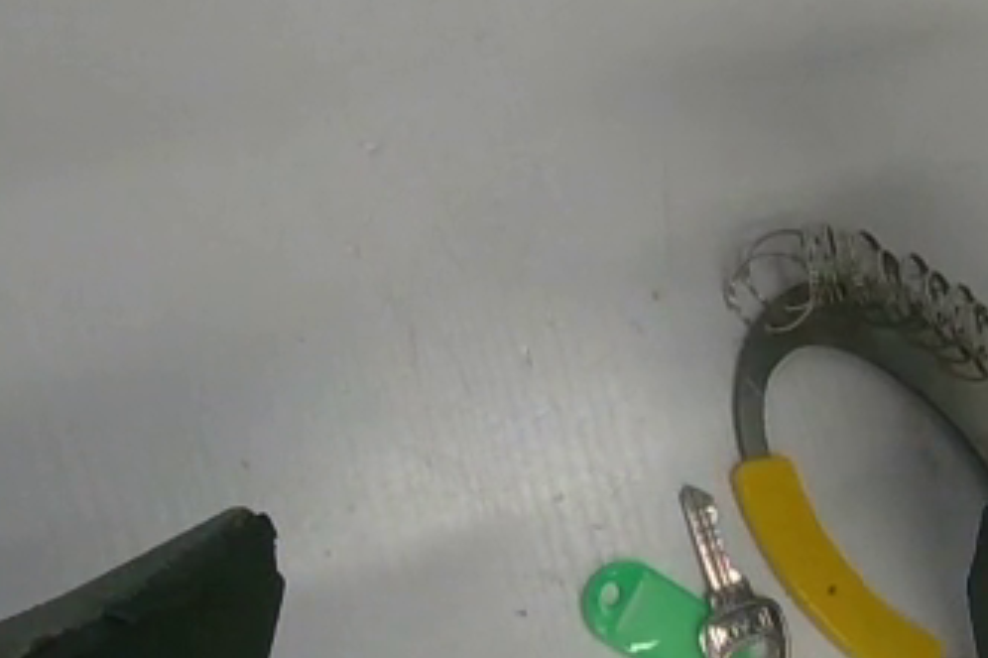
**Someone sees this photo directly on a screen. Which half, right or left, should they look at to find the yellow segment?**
right

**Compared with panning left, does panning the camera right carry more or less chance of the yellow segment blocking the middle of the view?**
more

